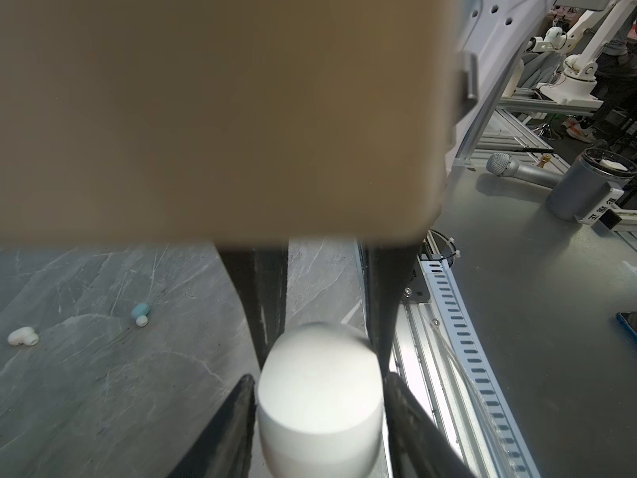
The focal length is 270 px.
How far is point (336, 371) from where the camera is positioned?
87 millimetres

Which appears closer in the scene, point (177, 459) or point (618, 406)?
point (177, 459)

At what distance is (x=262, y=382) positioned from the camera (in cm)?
8.5

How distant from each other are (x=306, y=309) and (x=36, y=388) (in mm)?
295

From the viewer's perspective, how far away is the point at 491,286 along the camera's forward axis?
41.2 cm

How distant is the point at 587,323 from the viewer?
0.38 m

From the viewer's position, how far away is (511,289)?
412mm

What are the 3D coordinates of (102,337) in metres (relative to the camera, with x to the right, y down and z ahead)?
(-0.257, 0.109, 0.322)

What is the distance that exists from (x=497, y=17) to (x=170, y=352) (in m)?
0.50

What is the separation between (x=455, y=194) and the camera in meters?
0.56

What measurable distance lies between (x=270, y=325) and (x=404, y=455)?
58 mm

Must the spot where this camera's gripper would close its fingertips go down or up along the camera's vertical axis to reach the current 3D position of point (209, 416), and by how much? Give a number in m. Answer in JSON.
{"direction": "down", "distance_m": 0.121}

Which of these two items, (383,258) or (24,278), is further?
(24,278)

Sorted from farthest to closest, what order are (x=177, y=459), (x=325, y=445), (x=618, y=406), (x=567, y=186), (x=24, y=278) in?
1. (x=567, y=186)
2. (x=24, y=278)
3. (x=618, y=406)
4. (x=177, y=459)
5. (x=325, y=445)

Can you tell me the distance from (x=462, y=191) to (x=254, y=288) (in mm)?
589

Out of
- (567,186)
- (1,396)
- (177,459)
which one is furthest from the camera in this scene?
(567,186)

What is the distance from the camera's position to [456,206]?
536 mm

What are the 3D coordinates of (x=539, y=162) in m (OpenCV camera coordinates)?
(0.518, -0.167, 0.621)

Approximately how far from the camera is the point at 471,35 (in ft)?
0.97

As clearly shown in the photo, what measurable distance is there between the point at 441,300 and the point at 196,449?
387 millimetres

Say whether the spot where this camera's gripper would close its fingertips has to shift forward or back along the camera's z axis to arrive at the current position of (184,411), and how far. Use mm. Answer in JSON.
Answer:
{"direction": "forward", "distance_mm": 185}

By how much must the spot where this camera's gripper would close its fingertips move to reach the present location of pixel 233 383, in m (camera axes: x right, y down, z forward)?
(-0.094, 0.101, 0.205)

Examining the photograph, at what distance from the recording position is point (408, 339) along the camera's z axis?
349mm

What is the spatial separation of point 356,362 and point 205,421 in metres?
0.26

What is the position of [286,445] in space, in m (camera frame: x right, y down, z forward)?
(-0.009, 0.051, 0.072)

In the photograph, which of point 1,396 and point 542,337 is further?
point 542,337

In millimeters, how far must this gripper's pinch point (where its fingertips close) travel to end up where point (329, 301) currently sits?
283
